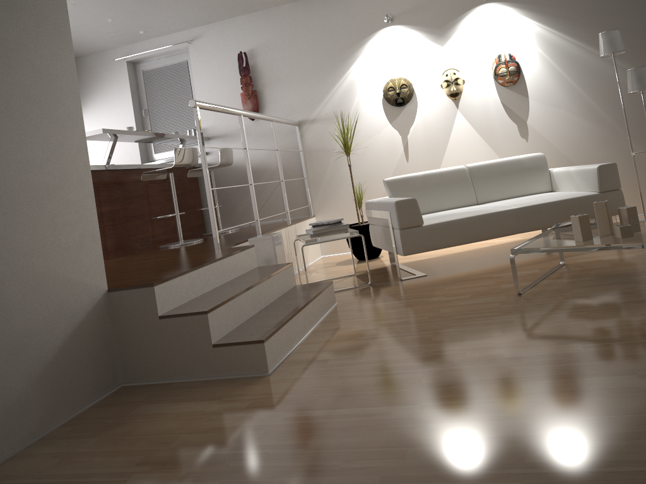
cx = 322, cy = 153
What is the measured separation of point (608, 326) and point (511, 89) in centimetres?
352

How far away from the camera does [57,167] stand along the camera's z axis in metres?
2.44

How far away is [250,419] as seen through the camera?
1.95 m

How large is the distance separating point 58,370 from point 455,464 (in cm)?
164

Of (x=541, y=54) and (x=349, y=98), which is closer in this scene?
(x=541, y=54)

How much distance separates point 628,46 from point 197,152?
4.15 meters

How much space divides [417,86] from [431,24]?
25.4 inches

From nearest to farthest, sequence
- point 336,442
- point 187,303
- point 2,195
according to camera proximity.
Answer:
1. point 336,442
2. point 2,195
3. point 187,303

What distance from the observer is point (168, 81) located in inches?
261

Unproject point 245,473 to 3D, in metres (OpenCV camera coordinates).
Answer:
(-0.22, 0.91, 1.58)

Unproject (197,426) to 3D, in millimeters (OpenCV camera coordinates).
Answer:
(-448, 972, 1968)

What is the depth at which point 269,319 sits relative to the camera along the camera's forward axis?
9.08 ft

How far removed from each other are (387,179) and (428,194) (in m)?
0.36

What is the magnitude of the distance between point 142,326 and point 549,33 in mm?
4583

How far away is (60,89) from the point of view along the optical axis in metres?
2.55

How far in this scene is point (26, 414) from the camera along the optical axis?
6.78 feet

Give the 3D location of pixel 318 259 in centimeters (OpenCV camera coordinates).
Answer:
(-5, 111, 580)

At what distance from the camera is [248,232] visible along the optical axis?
4964 millimetres

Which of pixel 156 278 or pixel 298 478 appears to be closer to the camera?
pixel 298 478

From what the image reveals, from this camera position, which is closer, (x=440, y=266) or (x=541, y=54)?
(x=440, y=266)

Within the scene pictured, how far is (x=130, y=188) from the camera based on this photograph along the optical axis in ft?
16.5

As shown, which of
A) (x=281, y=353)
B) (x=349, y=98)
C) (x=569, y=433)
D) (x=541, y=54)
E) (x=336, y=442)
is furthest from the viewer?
(x=349, y=98)

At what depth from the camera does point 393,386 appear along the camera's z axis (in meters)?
2.04
